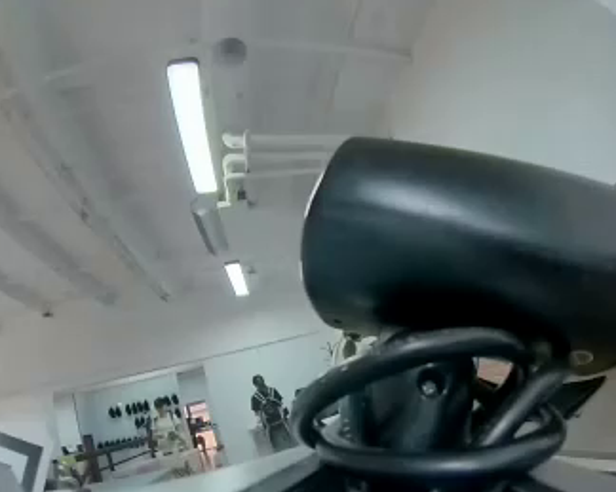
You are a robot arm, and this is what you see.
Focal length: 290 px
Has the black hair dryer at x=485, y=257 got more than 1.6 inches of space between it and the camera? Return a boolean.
true

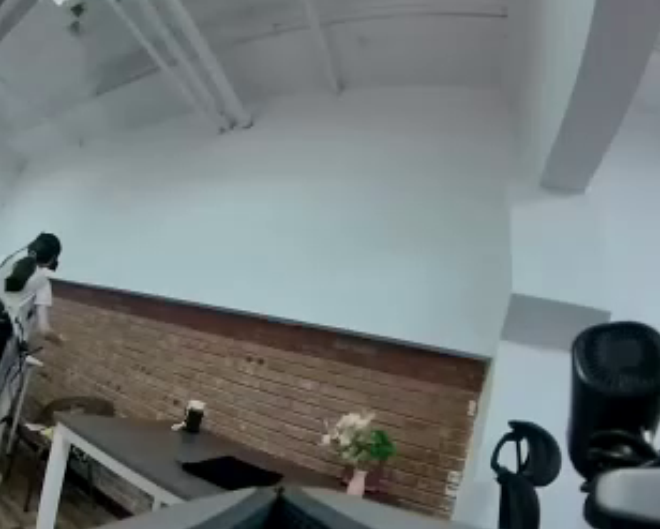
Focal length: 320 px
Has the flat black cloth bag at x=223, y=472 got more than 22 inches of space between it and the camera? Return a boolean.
true

